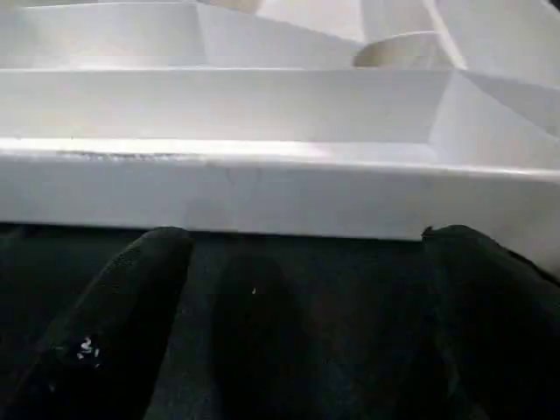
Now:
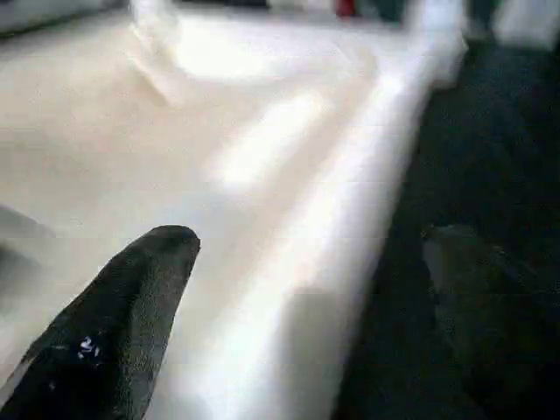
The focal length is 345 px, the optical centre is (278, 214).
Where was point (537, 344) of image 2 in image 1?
on the gripper
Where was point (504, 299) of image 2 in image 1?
on the gripper
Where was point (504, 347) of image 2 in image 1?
on the gripper
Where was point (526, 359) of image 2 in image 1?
on the gripper
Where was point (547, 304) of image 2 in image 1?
on the gripper
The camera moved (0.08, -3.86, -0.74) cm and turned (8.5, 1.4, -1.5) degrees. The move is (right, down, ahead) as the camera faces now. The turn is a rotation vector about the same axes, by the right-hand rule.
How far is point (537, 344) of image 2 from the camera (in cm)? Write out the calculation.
Match in image 1: it moves with the camera, so can't triangulate
Estimated depth ≈ 5.8 cm
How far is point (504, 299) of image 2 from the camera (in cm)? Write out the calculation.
Match in image 1: it moves with the camera, so can't triangulate
Estimated depth ≈ 6.5 cm
